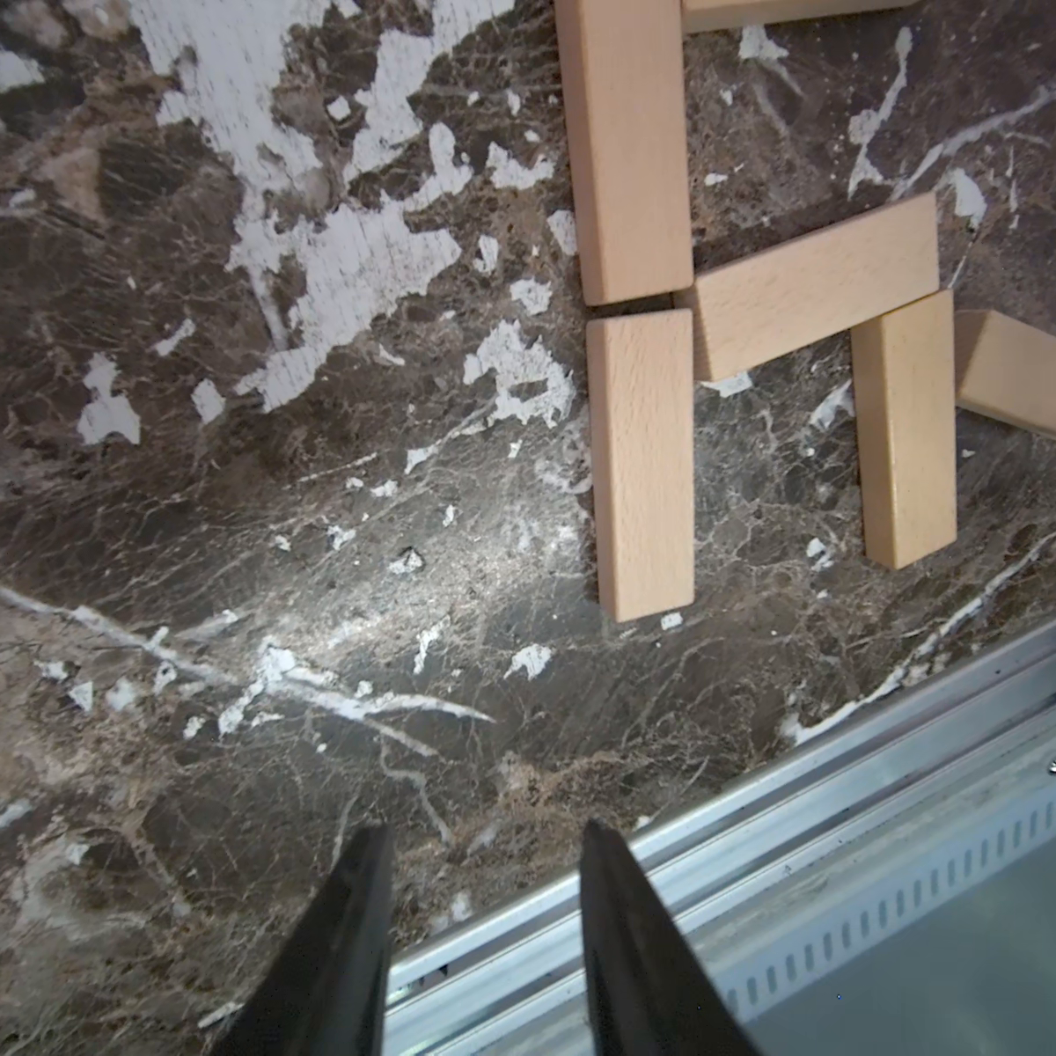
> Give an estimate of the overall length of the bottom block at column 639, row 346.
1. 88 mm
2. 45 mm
1. 88 mm
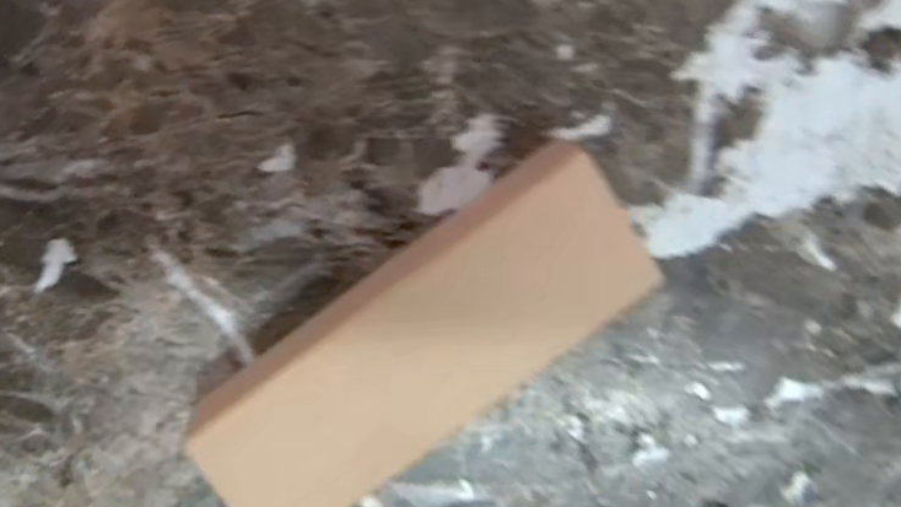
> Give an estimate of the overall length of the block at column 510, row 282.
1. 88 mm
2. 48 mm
1. 88 mm
